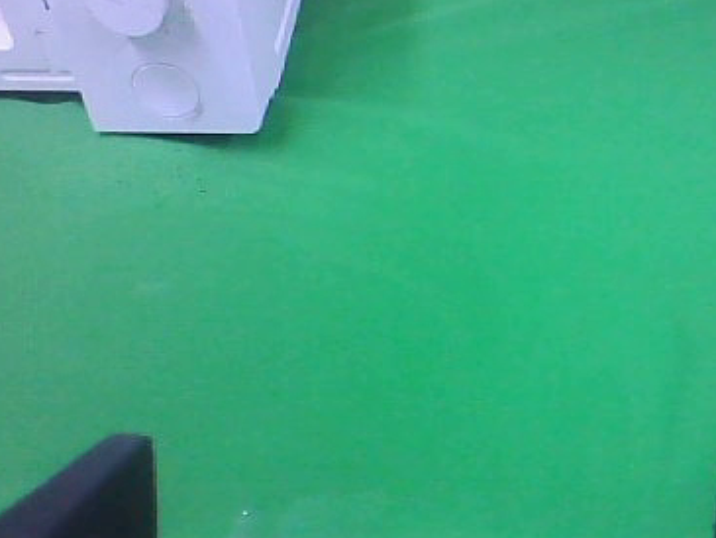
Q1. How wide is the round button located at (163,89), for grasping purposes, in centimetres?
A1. about 3.3 cm

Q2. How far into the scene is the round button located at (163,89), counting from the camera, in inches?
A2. about 19.9 in

